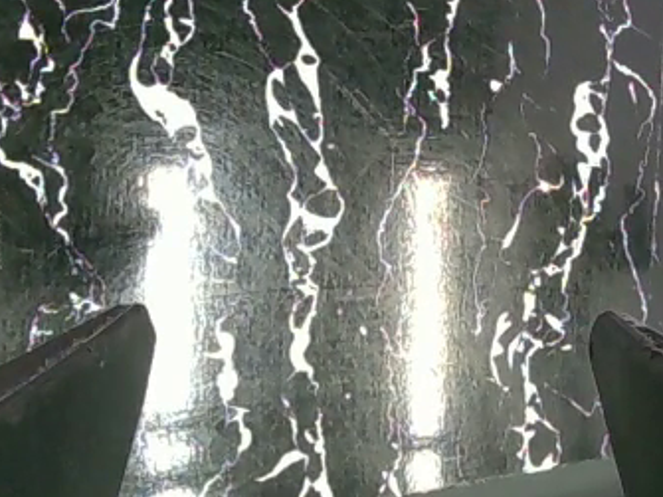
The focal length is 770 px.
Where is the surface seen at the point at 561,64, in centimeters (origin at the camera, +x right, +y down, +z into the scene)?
(11.6, -9.3, 38.1)

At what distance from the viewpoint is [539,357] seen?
0.393 meters

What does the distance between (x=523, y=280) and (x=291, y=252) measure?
0.125 metres

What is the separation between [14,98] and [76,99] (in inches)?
0.82

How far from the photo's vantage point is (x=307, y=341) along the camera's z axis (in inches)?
13.35

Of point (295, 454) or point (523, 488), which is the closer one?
point (295, 454)

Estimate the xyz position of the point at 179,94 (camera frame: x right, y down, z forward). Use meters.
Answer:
(-0.059, -0.061, 0.305)

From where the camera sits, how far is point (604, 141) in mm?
398

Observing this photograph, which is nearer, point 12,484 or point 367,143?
point 12,484

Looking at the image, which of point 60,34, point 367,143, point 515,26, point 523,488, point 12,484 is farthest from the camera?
point 523,488

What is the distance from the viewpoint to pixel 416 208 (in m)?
0.355

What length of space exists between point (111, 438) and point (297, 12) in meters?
0.232

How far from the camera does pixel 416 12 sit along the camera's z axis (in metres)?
0.345

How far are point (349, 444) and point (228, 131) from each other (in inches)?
5.89

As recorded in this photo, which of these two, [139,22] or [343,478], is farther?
[343,478]

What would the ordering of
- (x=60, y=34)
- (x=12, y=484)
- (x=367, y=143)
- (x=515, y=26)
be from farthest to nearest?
1. (x=515, y=26)
2. (x=367, y=143)
3. (x=60, y=34)
4. (x=12, y=484)

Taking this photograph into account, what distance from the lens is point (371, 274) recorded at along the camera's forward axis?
1.142 feet

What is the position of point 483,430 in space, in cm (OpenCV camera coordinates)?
(7.6, 9.0, 38.3)

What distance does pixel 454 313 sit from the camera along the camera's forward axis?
369 millimetres

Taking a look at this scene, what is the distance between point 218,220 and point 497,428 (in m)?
0.178

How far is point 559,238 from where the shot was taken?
15.39 inches

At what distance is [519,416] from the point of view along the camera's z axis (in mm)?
392
